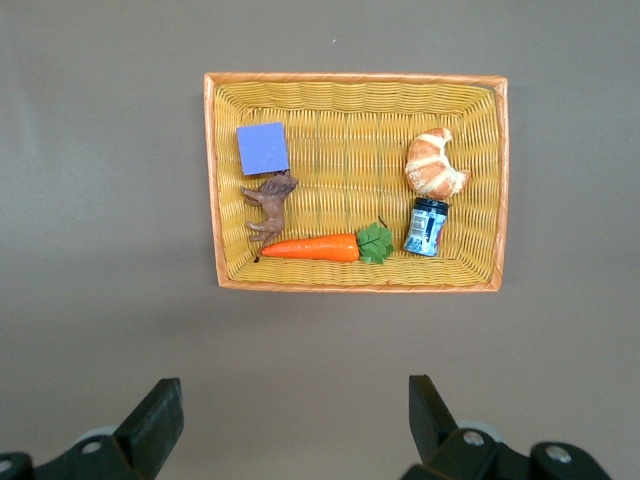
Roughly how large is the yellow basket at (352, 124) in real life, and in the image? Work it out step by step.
True size: about 39.5 cm
Opposite edges: (210, 183), (507, 183)
Size in pixels = 507 - 210 = 297 px
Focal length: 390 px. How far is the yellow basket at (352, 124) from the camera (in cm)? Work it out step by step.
Depth = focal length * true size / size in pixels = 390 * 39.5 / 297 = 51.9 cm
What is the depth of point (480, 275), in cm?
55.2
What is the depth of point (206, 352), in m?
0.602
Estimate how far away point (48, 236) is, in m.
0.579
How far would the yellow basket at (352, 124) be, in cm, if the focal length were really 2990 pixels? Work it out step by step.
Depth = focal length * true size / size in pixels = 2990 * 39.5 / 297 = 397.7 cm
